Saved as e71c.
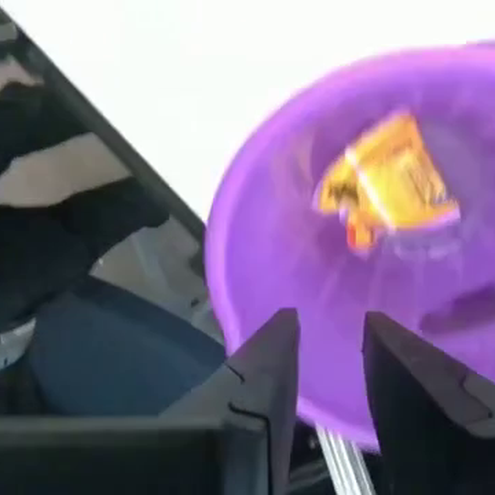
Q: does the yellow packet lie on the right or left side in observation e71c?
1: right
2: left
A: 1: right
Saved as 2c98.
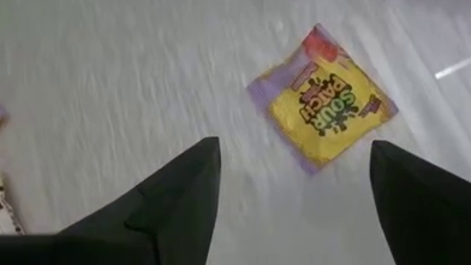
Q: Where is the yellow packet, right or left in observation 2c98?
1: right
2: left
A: 1: right
